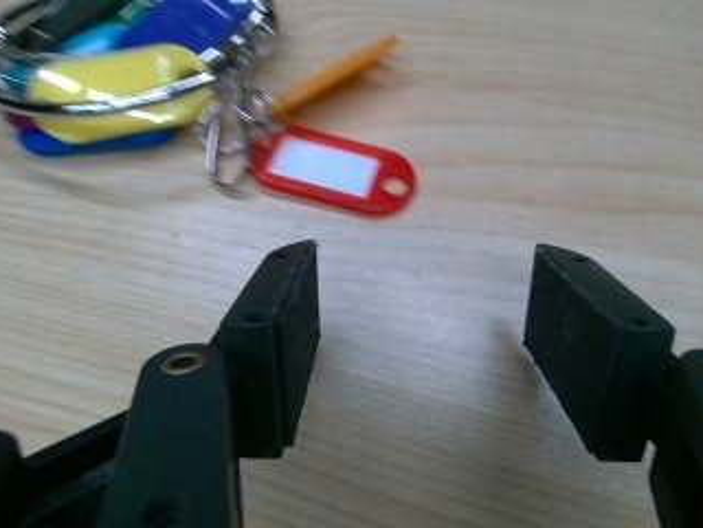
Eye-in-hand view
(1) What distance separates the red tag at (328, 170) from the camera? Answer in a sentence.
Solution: The z-distance from the camera to the red tag at (328, 170) is 13.4 centimetres.
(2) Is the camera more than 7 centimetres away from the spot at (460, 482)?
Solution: yes
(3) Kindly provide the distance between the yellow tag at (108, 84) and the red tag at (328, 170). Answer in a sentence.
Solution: Measured in 3D, the distance from the yellow tag at (108, 84) to the red tag at (328, 170) is 6.2 centimetres.
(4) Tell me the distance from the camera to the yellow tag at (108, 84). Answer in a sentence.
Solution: The yellow tag at (108, 84) has a depth from the camera of 13.1 centimetres.
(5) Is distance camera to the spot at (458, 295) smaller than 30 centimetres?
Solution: yes
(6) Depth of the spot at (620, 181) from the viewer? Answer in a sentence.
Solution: The distance between the camera and the spot at (620, 181) comes out to 13.2 centimetres.
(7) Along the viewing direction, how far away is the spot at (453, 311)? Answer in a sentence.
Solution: The image puts the spot at (453, 311) at a depth of 11.7 centimetres.
